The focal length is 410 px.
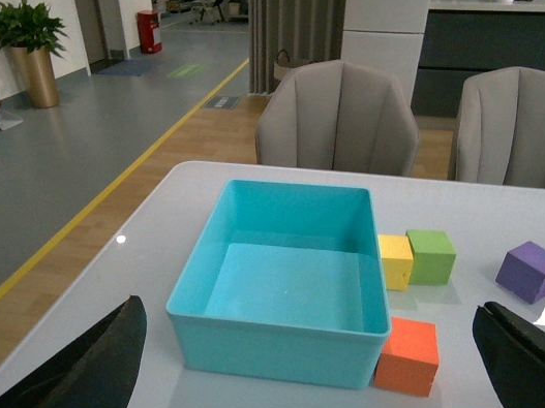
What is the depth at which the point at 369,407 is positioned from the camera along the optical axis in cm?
44.0

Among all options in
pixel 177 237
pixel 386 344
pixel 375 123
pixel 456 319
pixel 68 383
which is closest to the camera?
pixel 68 383

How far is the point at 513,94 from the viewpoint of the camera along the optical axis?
1.083m

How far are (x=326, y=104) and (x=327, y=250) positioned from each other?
496 millimetres

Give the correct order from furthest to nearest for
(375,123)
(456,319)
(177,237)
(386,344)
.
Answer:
(375,123), (177,237), (456,319), (386,344)

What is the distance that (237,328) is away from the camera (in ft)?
1.372

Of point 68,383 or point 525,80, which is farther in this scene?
point 525,80

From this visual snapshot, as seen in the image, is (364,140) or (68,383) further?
(364,140)

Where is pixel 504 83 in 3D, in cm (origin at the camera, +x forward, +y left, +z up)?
(108.1, -59.8, 31.2)

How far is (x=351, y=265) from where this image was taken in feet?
2.142

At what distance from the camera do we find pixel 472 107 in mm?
1068

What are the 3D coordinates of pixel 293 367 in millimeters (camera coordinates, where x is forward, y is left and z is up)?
(441, -23, -179)

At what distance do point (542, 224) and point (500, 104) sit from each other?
42.9 cm

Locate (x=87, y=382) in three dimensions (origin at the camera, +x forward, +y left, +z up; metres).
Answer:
(0.072, 0.033, -0.032)

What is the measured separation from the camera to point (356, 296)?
589 mm

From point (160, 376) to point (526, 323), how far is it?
1.520 ft

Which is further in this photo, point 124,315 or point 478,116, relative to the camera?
point 478,116

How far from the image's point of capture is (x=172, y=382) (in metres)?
0.466

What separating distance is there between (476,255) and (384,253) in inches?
8.31

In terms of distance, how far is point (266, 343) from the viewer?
1.393ft

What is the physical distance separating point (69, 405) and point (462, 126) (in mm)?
1156

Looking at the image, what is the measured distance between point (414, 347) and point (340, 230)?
11.47 inches

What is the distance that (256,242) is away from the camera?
70.8cm
